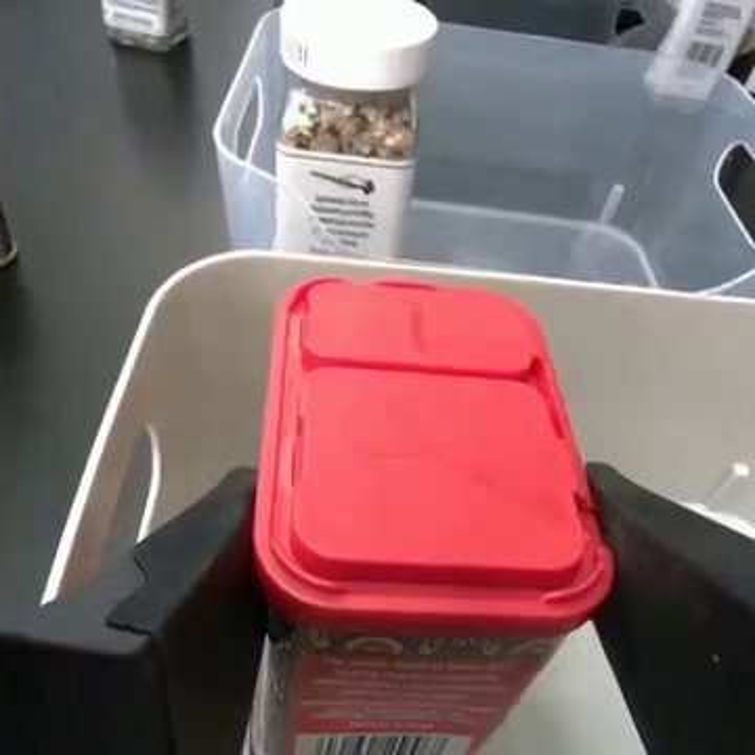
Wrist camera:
Query: Assuming camera axes x right, y down, z forward, what's the position vector of the white-lidded jar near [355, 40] with respect to the gripper fingertips, in metres?
Result: (-0.011, -0.109, 0.067)
